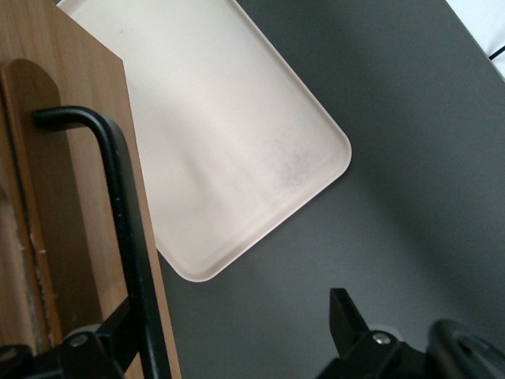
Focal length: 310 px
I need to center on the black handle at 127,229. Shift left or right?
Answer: left
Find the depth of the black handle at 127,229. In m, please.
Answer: 0.122 metres
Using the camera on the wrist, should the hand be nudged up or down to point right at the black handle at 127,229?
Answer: up
